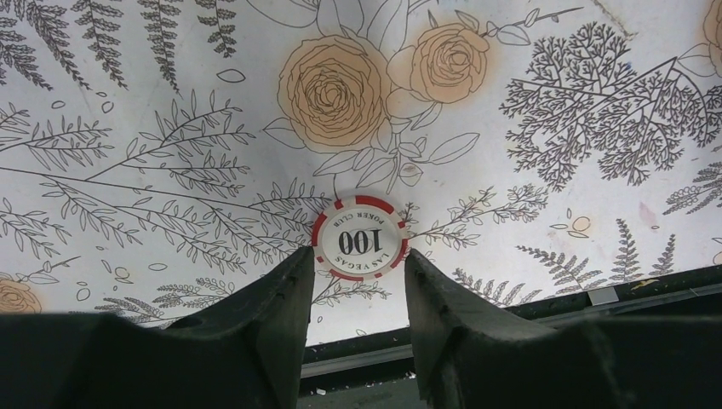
sensor-to-point (701, 271) distance - 17.2 centimeters
distance from point (668, 292) to point (197, 321) - 21.7 centimeters
point (701, 271)–point (508, 72) distance - 14.2 centimeters
point (88, 293) distance to camera - 16.4 centimeters
lens-to-point (197, 321) distance - 7.4 centimeters
